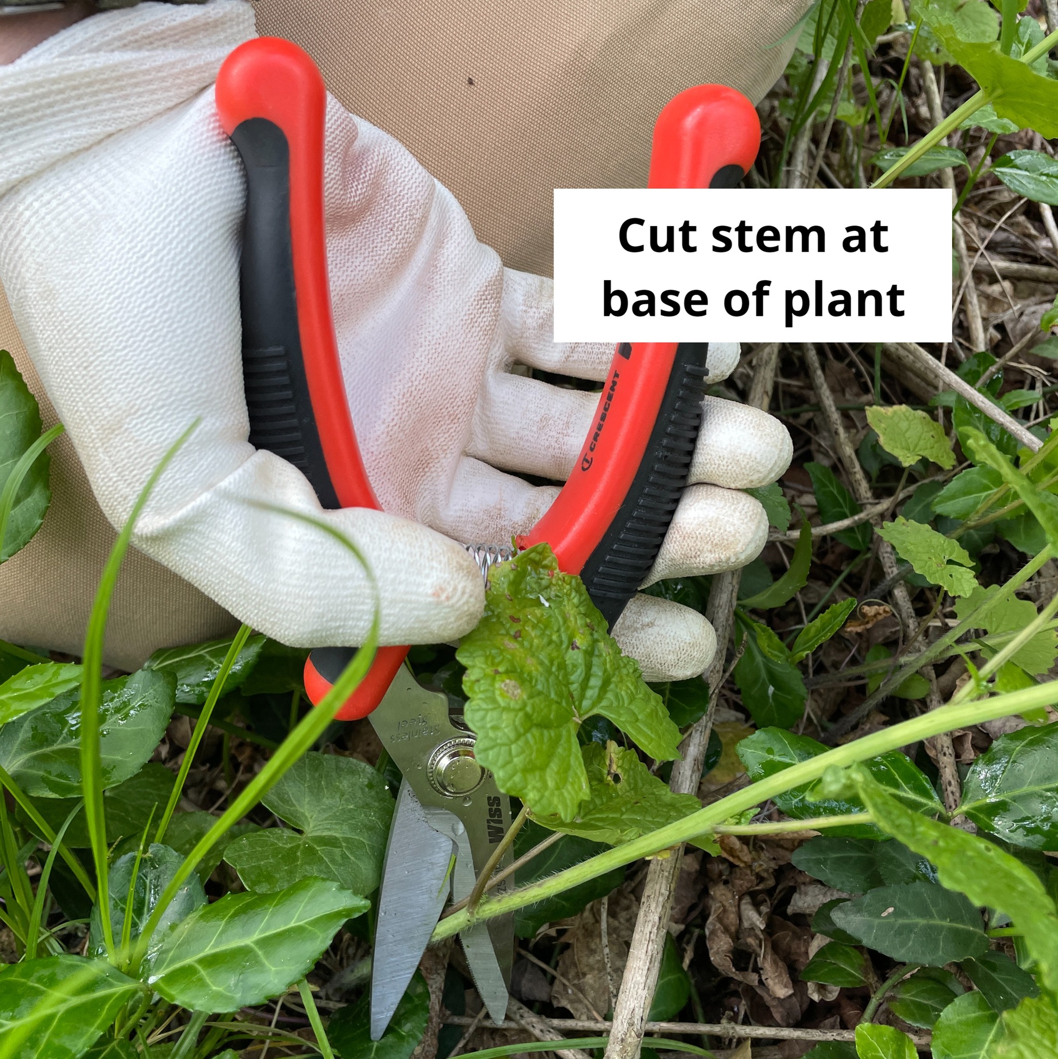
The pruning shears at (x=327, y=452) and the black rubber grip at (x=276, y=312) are 30 mm apart.
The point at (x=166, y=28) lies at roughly 283 mm from the camera.
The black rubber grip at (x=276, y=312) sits 272 mm from the camera.
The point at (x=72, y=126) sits 269 mm from the camera.
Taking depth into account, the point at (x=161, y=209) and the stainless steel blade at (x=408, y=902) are 151 mm apart.
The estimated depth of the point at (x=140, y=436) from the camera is 266 mm.
